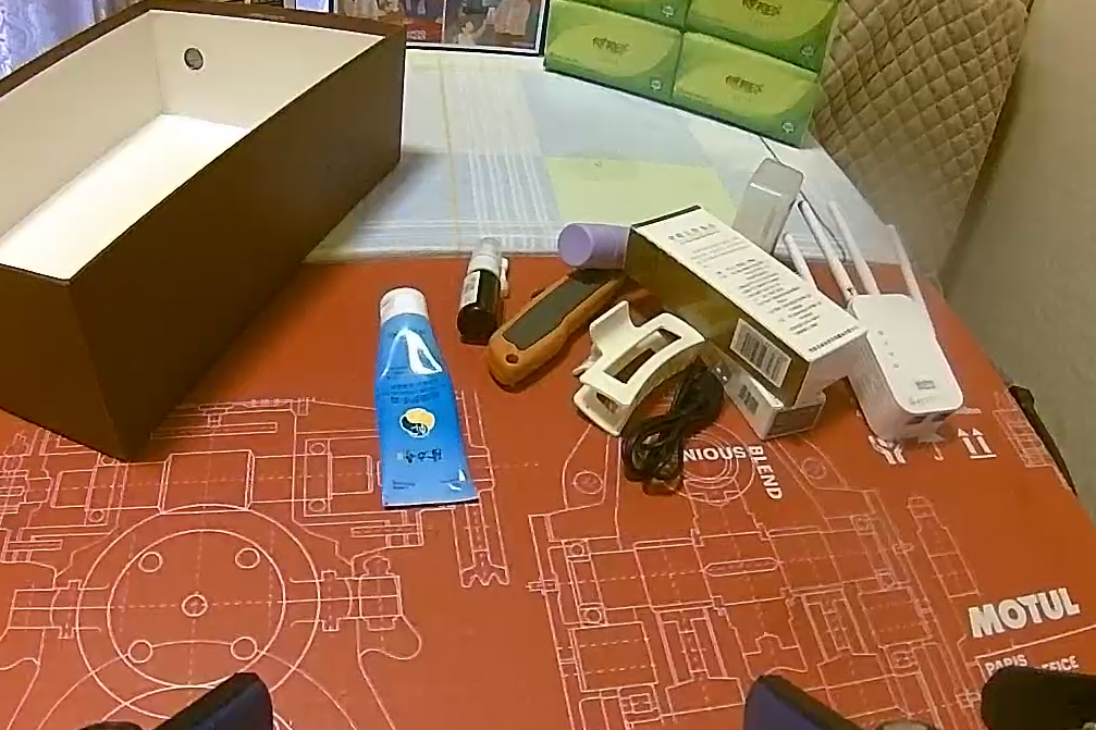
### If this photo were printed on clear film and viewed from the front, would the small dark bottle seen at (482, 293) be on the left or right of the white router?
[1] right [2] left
2

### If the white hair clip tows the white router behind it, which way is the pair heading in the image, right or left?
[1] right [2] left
2

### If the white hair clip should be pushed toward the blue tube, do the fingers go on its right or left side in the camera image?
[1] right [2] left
1

